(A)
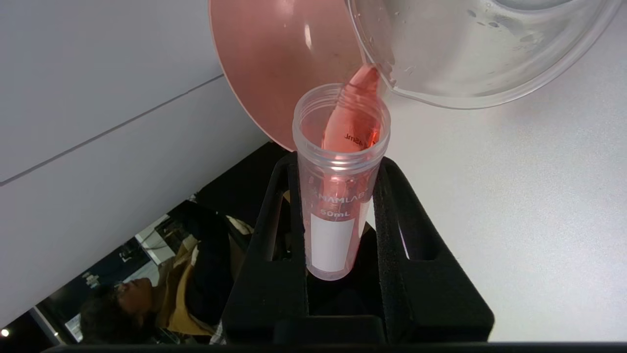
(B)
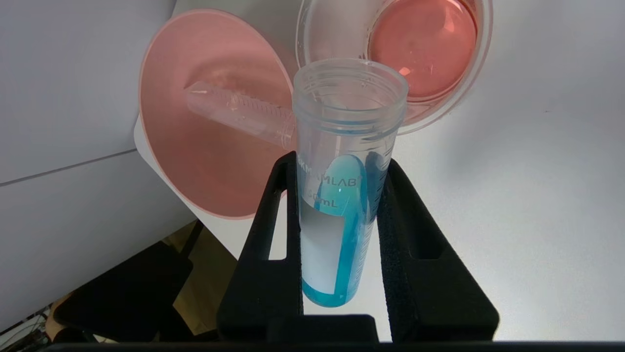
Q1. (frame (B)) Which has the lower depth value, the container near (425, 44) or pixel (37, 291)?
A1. container near (425, 44)

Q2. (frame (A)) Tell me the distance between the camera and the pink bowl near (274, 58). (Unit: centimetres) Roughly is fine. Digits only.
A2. 28

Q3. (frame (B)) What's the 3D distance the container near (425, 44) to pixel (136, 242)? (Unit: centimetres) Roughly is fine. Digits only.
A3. 63

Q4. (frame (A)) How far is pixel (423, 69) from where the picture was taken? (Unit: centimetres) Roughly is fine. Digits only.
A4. 23

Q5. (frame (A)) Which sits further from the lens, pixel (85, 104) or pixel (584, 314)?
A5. pixel (85, 104)

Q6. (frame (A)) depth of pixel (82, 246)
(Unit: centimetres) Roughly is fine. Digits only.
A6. 49

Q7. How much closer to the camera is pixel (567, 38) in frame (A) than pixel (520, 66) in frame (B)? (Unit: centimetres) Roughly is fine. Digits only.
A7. 3

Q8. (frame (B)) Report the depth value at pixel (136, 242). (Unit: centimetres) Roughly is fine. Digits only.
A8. 63

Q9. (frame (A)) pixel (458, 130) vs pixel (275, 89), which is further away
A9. pixel (275, 89)

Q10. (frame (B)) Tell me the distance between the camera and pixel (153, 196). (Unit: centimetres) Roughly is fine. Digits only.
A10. 54

